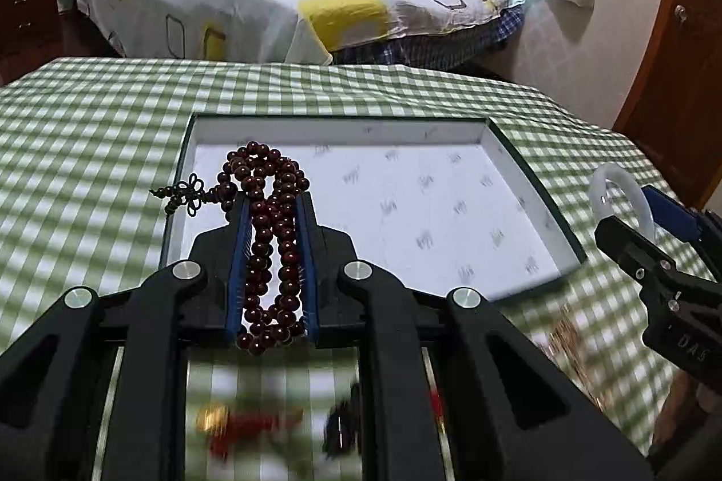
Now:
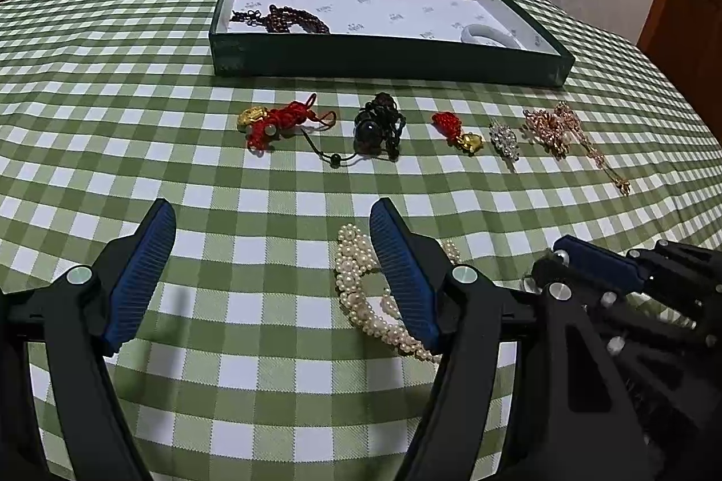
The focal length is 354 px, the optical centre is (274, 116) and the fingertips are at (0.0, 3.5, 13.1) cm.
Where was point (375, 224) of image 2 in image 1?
out of view
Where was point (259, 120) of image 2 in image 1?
[220, 434]
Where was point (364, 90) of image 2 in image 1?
[342, 361]
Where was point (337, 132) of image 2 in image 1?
[306, 431]
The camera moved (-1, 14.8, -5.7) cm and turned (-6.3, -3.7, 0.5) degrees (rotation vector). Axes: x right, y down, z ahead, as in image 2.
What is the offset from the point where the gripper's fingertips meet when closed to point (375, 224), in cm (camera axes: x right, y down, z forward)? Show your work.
In image 1: out of view, so can't triangulate
Depth by eye ≈ 11.1 cm
Right of the camera ≈ 3.4 cm
Down from the camera ≈ 3.6 cm
Offset = (right, down, depth) - fingertips = (3.4, 3.6, 11.1) - (0.0, 3.5, 13.1) = (3.4, 0.1, -2.0) cm
If I closed now, would that point be between the fingertips? maybe
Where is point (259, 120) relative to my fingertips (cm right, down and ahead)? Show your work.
In image 1: (220, 434)
Lens distortion: too large to triangulate
Depth by eye ≈ 20.4 cm
Right of the camera = (x - centre x) * depth / focal length = (259 - 274) * 20.4 / 354 = -0.9 cm
Down from the camera = (y - centre y) * depth / focal length = (120 - 116) * 20.4 / 354 = 0.2 cm
Offset = (right, down, depth) - fingertips = (-0.9, 0.2, 20.4) - (0.0, 3.5, 13.1) = (-0.9, -3.3, 7.3) cm
If I closed now, would that point be between the fingertips? no
